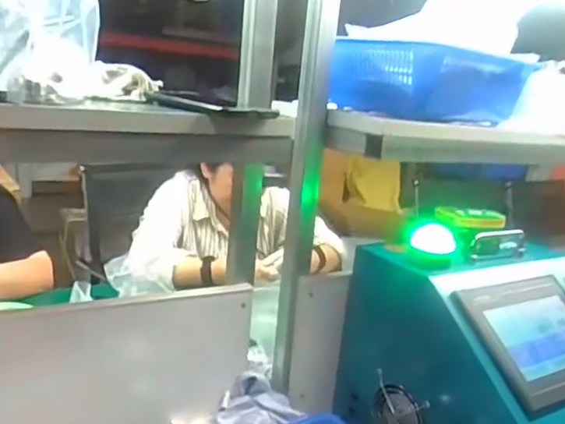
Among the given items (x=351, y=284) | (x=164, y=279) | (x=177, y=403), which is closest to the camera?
(x=177, y=403)

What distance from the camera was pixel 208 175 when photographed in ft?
4.824

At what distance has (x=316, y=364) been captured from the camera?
0.840m

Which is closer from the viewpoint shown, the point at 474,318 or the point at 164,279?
the point at 474,318

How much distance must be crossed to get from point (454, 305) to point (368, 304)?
19.7 centimetres

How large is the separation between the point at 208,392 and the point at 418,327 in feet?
0.941

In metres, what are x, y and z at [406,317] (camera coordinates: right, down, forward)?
(0.166, 0.141, 0.776)

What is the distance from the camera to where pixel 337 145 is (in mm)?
758

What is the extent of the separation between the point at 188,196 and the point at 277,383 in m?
0.744

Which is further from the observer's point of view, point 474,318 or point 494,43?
point 494,43

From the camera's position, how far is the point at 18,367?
740mm

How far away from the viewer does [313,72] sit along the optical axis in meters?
0.752

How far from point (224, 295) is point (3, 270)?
60.8 centimetres

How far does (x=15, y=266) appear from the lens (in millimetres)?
1171

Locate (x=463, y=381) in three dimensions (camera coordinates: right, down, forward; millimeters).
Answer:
(233, 219, 749)

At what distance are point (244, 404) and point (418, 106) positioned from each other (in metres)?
0.449

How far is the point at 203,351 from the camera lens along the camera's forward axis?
29.36 inches

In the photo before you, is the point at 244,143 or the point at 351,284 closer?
the point at 244,143

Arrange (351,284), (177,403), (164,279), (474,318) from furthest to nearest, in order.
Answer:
(164,279)
(351,284)
(177,403)
(474,318)

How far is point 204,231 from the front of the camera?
1499 mm

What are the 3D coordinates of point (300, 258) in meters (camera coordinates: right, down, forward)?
(0.025, 0.064, 0.796)

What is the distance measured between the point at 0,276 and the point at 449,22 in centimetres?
93.5

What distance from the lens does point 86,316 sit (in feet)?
2.486
